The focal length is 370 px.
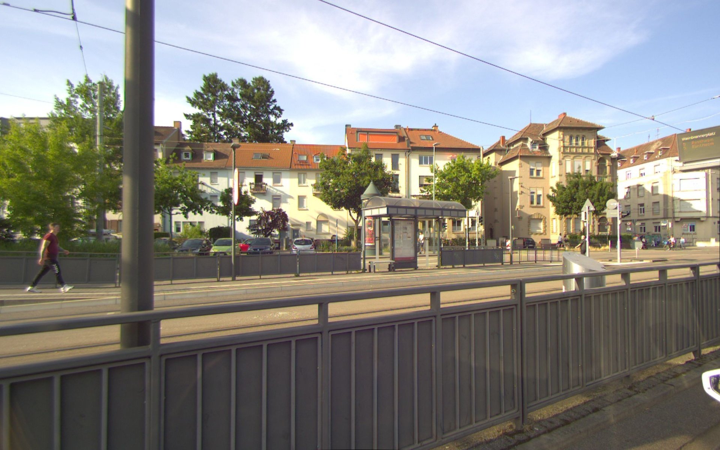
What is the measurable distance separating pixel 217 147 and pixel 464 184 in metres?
32.9

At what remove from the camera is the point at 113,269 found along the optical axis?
11136 mm

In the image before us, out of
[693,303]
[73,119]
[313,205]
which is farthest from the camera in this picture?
[313,205]

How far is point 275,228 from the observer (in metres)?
47.7

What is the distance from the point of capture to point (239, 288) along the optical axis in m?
10.1

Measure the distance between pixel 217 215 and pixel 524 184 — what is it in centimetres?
4159

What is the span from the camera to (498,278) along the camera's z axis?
13.0 metres

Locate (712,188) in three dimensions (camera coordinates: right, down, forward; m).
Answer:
(57.23, -6.26, 60.45)

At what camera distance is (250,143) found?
5124 centimetres

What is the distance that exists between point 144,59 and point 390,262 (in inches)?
582

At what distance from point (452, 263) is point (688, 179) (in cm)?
6487

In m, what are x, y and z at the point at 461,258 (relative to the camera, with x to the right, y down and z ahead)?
(4.94, 1.49, 18.42)

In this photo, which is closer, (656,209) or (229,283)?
(229,283)

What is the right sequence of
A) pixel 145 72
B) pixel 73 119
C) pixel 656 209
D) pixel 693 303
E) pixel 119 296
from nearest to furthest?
pixel 145 72 < pixel 693 303 < pixel 119 296 < pixel 73 119 < pixel 656 209

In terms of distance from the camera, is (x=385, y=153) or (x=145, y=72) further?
(x=385, y=153)

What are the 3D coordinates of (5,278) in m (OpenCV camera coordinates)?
(-9.56, 1.31, 9.88)

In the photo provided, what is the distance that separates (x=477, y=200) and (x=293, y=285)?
41.8m

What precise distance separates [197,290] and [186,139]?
5746cm

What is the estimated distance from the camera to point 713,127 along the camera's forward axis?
24.1 feet

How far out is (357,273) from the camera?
13.5m

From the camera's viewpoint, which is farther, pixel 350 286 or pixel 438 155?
pixel 438 155

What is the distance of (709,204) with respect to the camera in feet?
196

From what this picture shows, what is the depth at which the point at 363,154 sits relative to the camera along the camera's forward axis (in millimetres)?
39616
